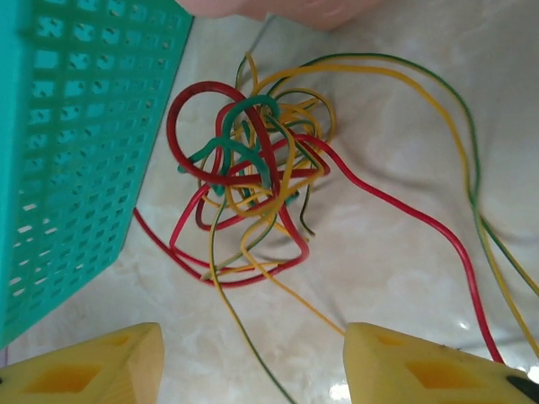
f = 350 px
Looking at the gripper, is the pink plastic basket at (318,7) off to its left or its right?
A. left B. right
B.
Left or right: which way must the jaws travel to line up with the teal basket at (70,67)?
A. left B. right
A.
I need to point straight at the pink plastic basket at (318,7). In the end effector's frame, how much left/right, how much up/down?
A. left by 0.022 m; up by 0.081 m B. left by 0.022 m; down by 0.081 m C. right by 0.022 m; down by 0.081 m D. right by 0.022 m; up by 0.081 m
D.
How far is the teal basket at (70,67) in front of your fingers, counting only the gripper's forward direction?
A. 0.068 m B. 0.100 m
A.
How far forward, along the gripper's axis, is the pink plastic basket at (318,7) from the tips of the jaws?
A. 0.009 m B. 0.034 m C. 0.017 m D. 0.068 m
D.
